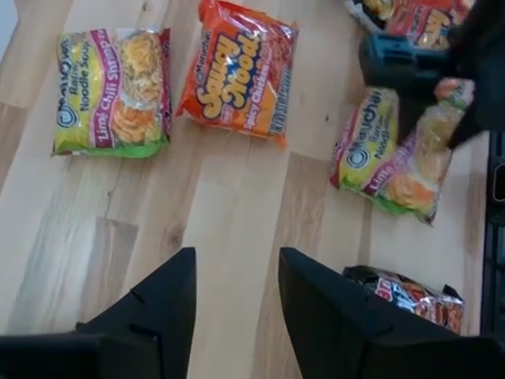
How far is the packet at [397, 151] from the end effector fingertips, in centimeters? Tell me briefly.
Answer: Distance from the fingertips to the packet at [397, 151]: 29.5 cm.
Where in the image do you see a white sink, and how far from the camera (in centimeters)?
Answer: I can't find the white sink in this picture.
